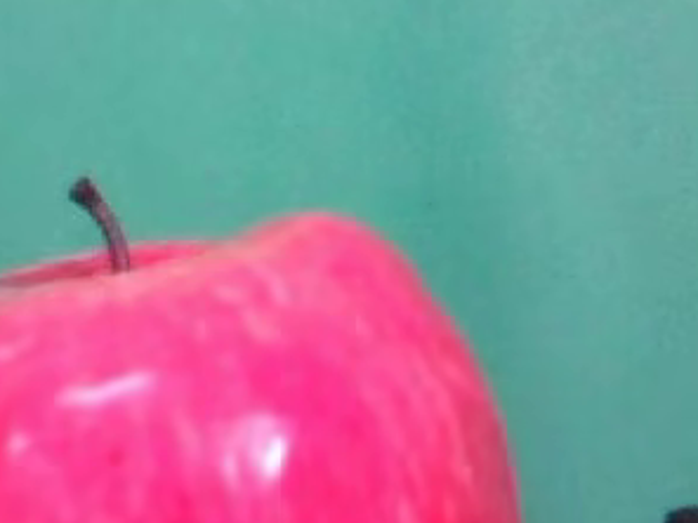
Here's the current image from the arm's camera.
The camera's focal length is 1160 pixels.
distance camera the point at <491, 168>
Measure in millimeters.
164 millimetres.

quick q: the point at <236, 448> under 37 millimetres from the cam? Yes or no?
No.

Which lies at the greater depth: the point at <159, 168> or the point at <293, 422>?
The point at <159, 168>.

In the actual world, the point at <293, 422> is how far from the point at <491, 168>, in millimeters?
80 millimetres.

what is distance between the point at <649, 517> and the point at <543, 10>
Measure in millimeters.
70 millimetres.

